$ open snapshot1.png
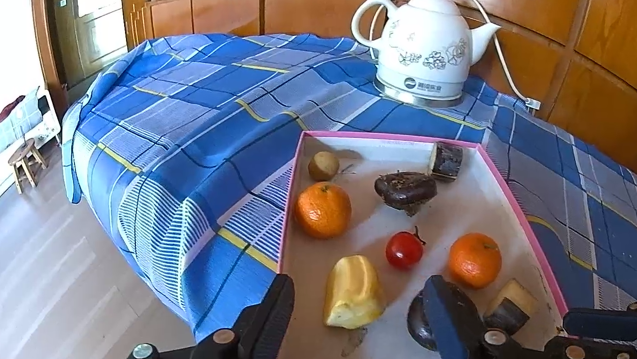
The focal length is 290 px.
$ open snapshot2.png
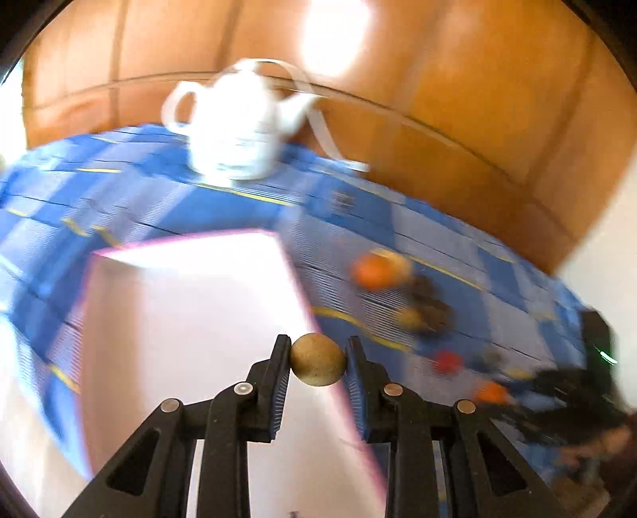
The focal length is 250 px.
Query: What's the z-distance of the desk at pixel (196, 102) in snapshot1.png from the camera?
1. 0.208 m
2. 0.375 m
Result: 2.
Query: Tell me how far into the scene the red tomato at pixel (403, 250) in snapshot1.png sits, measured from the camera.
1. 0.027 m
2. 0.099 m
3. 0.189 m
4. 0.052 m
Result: 3.
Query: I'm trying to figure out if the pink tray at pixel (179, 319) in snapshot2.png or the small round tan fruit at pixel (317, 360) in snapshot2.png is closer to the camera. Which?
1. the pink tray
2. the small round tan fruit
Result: 2.
